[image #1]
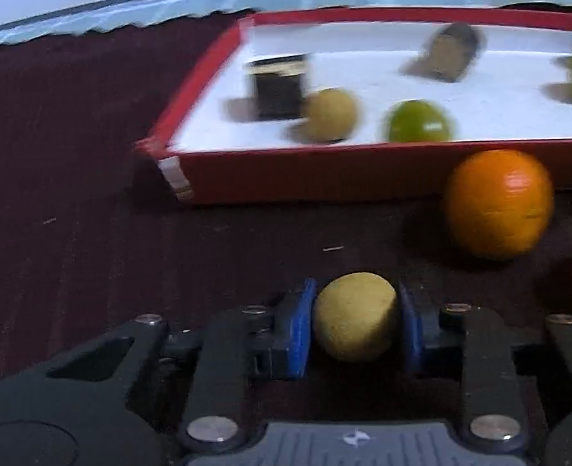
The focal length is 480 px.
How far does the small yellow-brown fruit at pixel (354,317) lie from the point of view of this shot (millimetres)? 132
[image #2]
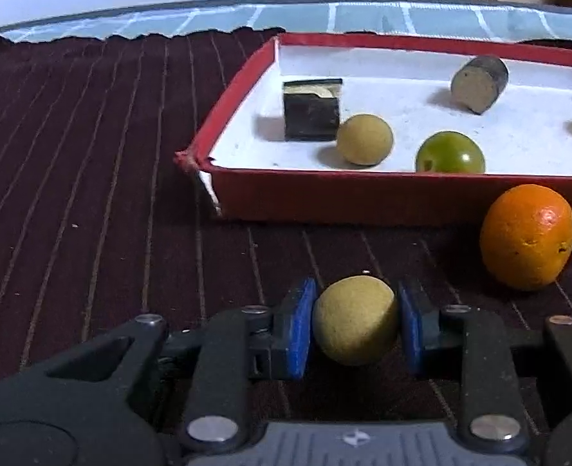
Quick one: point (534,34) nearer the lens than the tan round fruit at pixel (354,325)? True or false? False
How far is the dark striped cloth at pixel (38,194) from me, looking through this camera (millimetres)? 261
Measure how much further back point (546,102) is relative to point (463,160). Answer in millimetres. 101
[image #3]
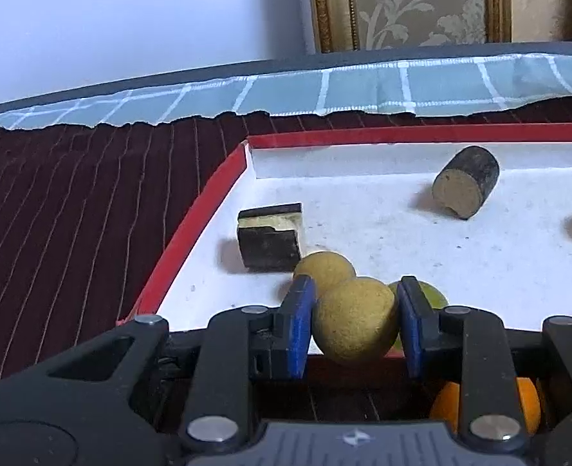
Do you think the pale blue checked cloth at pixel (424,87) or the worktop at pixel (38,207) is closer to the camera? worktop
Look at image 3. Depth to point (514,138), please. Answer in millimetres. 304
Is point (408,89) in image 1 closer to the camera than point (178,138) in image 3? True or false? True
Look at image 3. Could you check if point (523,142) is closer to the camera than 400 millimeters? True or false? True
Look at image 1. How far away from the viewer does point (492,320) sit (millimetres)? 96
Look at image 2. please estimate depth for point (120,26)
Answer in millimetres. 560
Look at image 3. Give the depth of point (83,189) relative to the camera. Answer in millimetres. 395
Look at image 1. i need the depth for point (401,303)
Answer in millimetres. 130
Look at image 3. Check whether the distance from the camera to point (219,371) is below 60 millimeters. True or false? False
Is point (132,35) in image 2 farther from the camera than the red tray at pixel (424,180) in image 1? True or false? True
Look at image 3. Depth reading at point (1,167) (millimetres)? 465
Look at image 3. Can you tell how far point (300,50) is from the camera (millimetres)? 905
